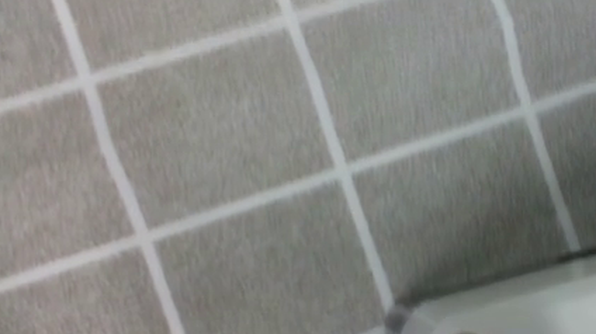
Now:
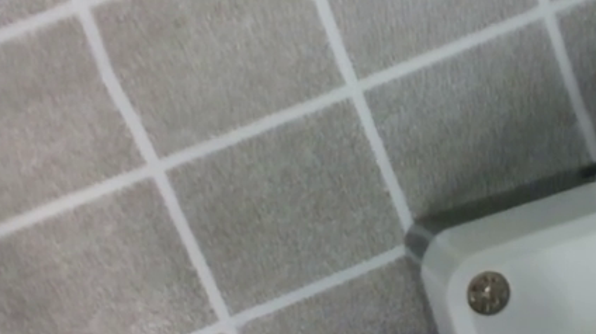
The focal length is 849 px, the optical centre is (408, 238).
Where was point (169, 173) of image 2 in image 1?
[157, 244]
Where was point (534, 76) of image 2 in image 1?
[516, 169]
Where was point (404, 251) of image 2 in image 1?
[383, 332]
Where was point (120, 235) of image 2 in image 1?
[102, 303]
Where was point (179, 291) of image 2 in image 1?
out of view
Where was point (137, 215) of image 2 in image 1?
[121, 284]
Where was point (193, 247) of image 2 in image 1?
[174, 319]
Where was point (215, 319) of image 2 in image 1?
out of view
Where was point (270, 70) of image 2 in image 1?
[263, 151]
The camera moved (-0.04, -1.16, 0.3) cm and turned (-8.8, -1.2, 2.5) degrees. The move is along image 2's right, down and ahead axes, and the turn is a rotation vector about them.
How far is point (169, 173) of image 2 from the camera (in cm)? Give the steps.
In image 1: (157, 244)
Lens distortion: small
With the camera's turn undone = (157, 244) rotated by (8.8, 1.2, -2.5) degrees = (172, 124)
Parallax in y = 124 - 173 = -49 px
Pixels from centre = 124 - 238 = -114 px
Depth = (focal length * move down - pixels from centre * move ahead) / parallax = (849 * (-1.16) - (-114) * 0.3) / (-49) = (-984.84 - (-34.2)) / (-49) = -950.64 / (-49) = 19.4 cm
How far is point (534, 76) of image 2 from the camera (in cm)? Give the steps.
In image 1: (516, 169)
Lens distortion: small
With the camera's turn undone = (516, 169) rotated by (8.8, 1.2, -2.5) degrees = (531, 29)
Parallax in y = 29 - 76 = -47 px
Pixels from centre = 29 - 238 = -209 px
Depth = (focal length * move down - pixels from centre * move ahead) / parallax = (849 * (-1.16) - (-209) * 0.3) / (-47) = (-984.84 - (-62.7)) / (-47) = -922.14 / (-47) = 19.6 cm
